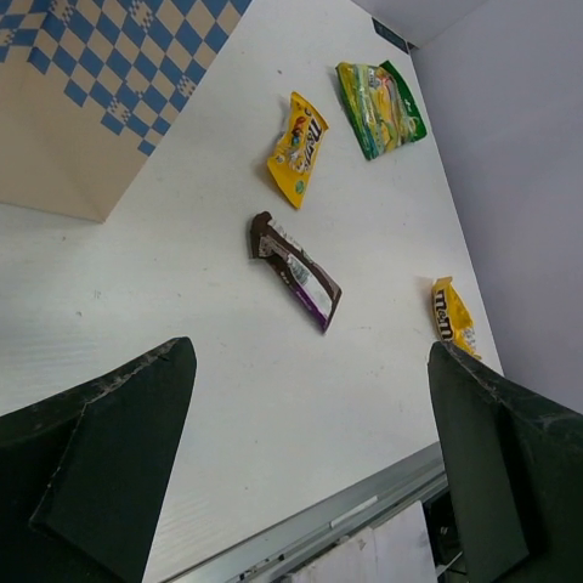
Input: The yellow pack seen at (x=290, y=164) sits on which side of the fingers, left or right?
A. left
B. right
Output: A
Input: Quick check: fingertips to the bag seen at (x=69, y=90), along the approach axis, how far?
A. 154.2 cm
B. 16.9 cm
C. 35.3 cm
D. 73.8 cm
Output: B
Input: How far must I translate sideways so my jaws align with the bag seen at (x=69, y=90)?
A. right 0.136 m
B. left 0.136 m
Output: B
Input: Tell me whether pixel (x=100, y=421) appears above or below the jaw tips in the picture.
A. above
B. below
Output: B
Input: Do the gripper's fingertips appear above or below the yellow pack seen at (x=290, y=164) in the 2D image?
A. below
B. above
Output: A
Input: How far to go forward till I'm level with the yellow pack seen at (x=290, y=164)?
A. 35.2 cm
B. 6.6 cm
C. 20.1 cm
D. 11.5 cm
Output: A
